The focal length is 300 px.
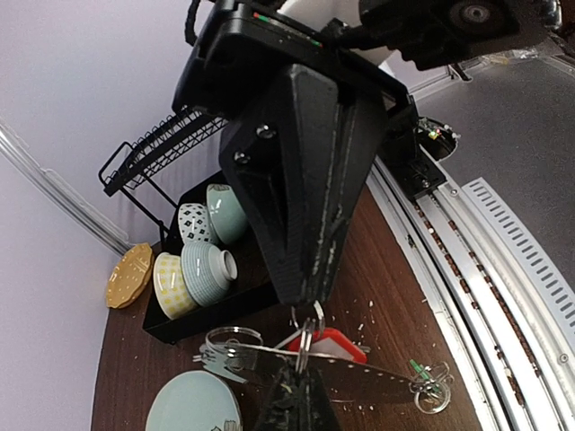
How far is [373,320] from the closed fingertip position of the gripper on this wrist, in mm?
286

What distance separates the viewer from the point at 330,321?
1.261 ft

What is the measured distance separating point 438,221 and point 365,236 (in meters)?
0.112

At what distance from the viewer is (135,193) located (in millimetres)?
698

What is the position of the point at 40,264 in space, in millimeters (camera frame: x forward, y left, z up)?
(537, 605, -95)

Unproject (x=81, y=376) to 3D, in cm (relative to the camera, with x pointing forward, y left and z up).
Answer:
(50.2, 48.3, -34.2)

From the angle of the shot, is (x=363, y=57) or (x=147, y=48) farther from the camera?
(x=147, y=48)

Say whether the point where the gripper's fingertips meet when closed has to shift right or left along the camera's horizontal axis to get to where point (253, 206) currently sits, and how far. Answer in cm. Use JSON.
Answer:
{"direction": "left", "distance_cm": 1.8}

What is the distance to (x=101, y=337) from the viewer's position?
0.611m

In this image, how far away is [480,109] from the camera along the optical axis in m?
0.478

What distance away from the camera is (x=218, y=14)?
82 millimetres

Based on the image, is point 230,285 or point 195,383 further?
point 230,285

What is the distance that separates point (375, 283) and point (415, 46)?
13.59 inches

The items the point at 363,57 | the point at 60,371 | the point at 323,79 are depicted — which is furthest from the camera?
the point at 60,371

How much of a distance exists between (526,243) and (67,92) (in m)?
0.883

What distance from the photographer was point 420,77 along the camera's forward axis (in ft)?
1.977

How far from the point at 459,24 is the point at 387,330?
336 mm

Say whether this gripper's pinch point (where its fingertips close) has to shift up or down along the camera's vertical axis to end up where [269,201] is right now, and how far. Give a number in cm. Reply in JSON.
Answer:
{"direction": "up", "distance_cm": 6.1}

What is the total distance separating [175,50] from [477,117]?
0.601 metres

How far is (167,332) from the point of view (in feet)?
1.432

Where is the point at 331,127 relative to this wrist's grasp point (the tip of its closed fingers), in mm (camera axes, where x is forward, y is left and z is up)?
(1, -10, 84)

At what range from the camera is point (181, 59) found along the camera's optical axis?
1.717 feet

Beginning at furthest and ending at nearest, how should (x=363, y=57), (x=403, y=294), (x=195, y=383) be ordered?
1. (x=195, y=383)
2. (x=403, y=294)
3. (x=363, y=57)

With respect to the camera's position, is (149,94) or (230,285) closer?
(230,285)

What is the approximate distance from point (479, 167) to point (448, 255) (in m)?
0.163

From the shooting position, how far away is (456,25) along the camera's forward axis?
63 millimetres

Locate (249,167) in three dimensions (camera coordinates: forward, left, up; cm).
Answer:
(12.4, 2.0, 2.4)
